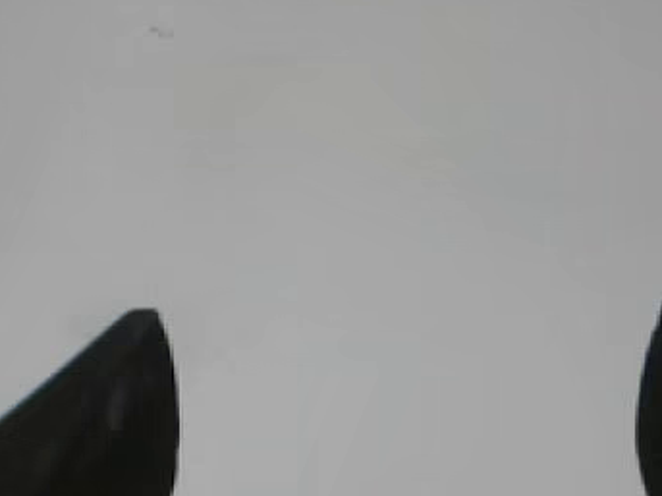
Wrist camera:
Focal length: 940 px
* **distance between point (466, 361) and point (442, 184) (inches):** 3.2
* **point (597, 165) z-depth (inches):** 15.6
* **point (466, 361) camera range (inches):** 13.7
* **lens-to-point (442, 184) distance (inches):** 15.4
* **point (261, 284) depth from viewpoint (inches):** 14.4
